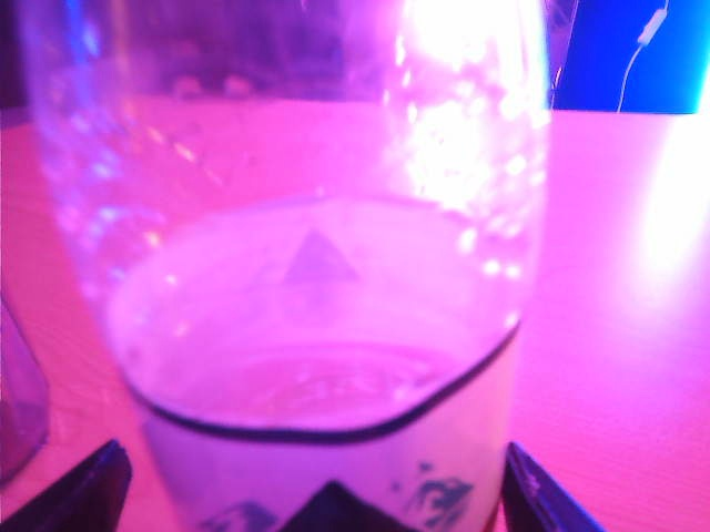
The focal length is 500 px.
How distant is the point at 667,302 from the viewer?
0.925ft

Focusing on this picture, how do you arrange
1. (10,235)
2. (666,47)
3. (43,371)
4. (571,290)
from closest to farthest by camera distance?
(43,371)
(571,290)
(10,235)
(666,47)

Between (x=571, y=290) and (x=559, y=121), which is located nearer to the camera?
(x=571, y=290)

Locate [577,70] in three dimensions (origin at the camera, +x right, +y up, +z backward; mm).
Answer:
(425, 382, -997)

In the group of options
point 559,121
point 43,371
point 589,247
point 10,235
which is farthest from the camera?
point 559,121

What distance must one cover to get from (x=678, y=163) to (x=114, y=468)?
51.9 centimetres

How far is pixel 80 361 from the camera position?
26.8 cm

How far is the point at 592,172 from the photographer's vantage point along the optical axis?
1.508 ft

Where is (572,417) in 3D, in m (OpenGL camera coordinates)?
(0.090, -0.065, -0.215)

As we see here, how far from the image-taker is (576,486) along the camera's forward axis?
18.7 cm

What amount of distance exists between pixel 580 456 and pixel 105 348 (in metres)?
0.239

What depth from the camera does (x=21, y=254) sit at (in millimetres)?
382

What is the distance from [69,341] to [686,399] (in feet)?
1.021

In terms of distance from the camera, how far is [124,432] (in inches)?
8.77

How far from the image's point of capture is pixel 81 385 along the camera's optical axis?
0.826 feet

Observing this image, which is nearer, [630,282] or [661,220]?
[630,282]

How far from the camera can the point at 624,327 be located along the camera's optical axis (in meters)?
0.266

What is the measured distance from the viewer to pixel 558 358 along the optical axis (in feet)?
0.811

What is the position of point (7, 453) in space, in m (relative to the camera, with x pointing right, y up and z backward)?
(-0.141, -0.075, -0.200)

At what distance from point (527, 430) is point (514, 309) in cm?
8.4

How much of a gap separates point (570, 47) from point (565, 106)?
0.368 ft

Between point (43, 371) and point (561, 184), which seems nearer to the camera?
point (43, 371)

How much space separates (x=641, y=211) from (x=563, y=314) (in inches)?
6.37
